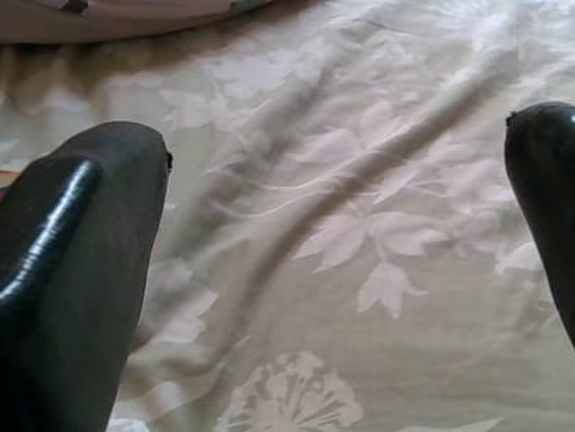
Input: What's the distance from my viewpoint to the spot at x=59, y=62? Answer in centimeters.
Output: That's 36.8 cm.
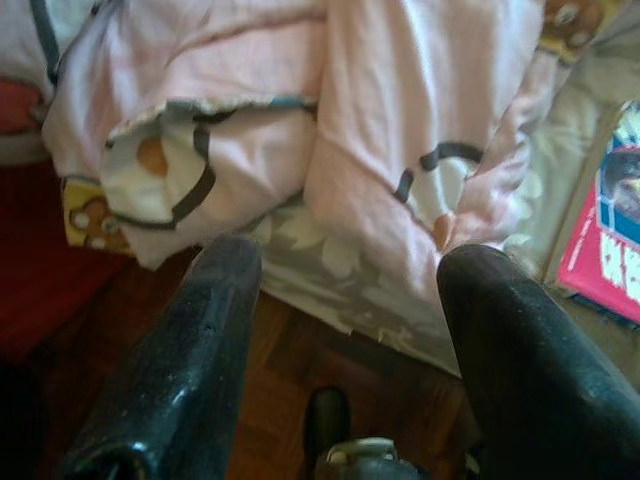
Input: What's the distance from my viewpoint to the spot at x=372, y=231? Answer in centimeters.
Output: That's 26.1 cm.
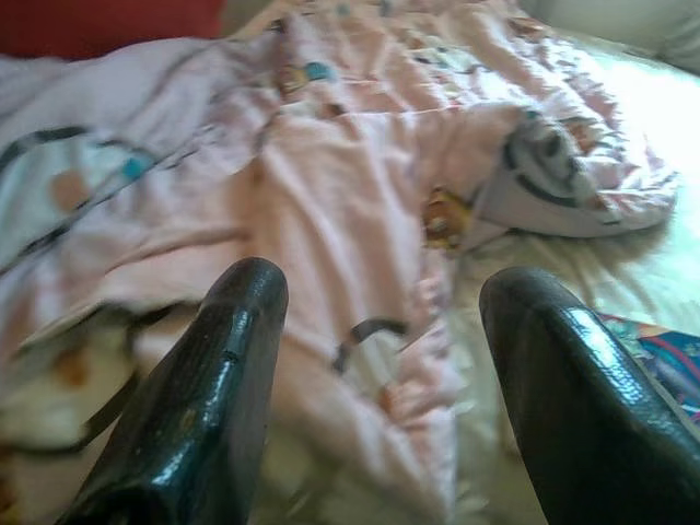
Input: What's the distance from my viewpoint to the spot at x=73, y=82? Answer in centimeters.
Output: That's 38.1 cm.
